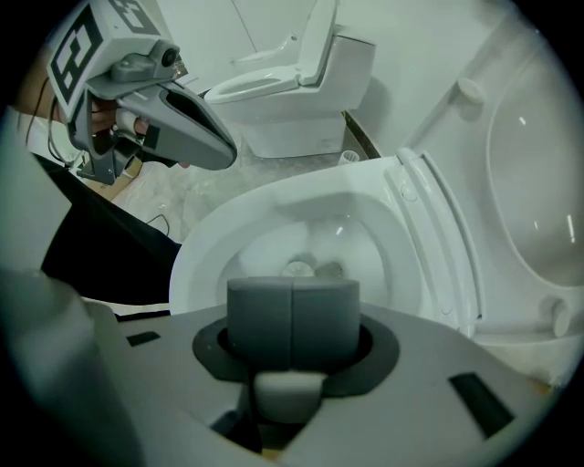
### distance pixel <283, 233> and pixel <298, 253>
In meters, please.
about 0.081 m

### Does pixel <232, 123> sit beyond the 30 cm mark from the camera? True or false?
true

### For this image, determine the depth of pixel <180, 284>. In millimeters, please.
about 171 mm

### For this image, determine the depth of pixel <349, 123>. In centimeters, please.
about 82.4 cm

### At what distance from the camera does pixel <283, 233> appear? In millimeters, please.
about 312 mm

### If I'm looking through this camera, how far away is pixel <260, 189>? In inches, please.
about 8.6 in

